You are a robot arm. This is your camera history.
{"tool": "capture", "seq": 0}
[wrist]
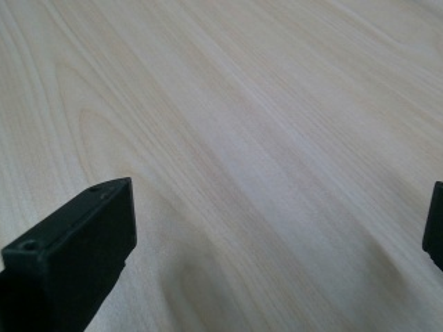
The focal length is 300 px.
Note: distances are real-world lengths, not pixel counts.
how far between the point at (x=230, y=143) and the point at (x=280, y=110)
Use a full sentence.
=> From the point at (x=230, y=143) to the point at (x=280, y=110) it is 3.0 cm.
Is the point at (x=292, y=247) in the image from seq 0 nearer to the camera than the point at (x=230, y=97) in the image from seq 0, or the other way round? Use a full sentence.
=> The point at (x=230, y=97) in the image from seq 0 and the point at (x=292, y=247) in the image from seq 0 differ in depth, and the closer of them is the point at (x=292, y=247) in the image from seq 0.
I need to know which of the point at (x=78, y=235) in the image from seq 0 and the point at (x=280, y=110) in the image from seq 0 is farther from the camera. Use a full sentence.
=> Depth comparison of the point at (x=78, y=235) in the image from seq 0 and the point at (x=280, y=110) in the image from seq 0: the farther is the point at (x=280, y=110) in the image from seq 0.
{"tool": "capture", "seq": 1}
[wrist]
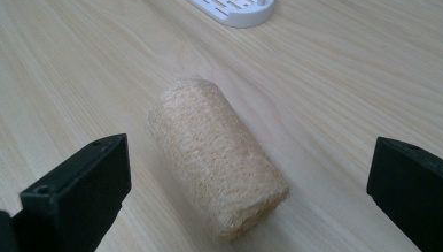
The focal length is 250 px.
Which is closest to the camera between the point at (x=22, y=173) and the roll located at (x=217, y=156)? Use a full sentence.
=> Between the roll located at (x=217, y=156) and the point at (x=22, y=173), the nearer to the camera turns out to be the roll located at (x=217, y=156).
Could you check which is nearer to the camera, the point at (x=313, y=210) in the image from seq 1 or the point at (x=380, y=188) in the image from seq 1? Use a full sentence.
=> Checking the point at (x=313, y=210) in the image from seq 1 against the point at (x=380, y=188) in the image from seq 1, the one with less depth is the point at (x=380, y=188) in the image from seq 1.
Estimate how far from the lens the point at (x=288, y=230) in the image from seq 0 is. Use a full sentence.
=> The distance from the camera to the point at (x=288, y=230) in the image from seq 0 is 11.4 cm.
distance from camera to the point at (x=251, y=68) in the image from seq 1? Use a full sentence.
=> In camera coordinates, the point at (x=251, y=68) in the image from seq 1 has a depth of 21.2 cm.
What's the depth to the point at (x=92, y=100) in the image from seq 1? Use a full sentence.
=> Judging by eye, the point at (x=92, y=100) in the image from seq 1 is 19.4 cm from the camera.
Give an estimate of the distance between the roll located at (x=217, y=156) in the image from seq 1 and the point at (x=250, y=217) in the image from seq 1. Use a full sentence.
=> The real-world distance between the roll located at (x=217, y=156) in the image from seq 1 and the point at (x=250, y=217) in the image from seq 1 is approximately 3.1 cm.
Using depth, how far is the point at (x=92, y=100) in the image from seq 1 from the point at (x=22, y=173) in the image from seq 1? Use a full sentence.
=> A straight line from the point at (x=92, y=100) in the image from seq 1 to the point at (x=22, y=173) in the image from seq 1 would be 6.6 cm long.
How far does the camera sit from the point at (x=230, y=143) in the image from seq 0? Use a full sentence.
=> The point at (x=230, y=143) in the image from seq 0 lies at roughly 13.6 cm from the camera.
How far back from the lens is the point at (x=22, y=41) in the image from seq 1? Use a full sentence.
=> Along the camera's viewing axis, the point at (x=22, y=41) in the image from seq 1 is 23.0 cm out.
